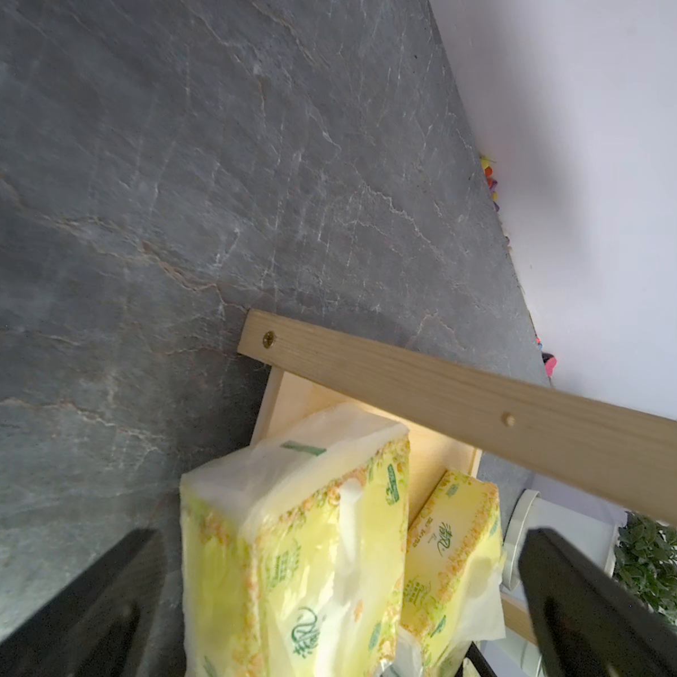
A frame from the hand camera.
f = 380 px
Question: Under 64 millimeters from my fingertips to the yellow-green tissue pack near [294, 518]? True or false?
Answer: True.

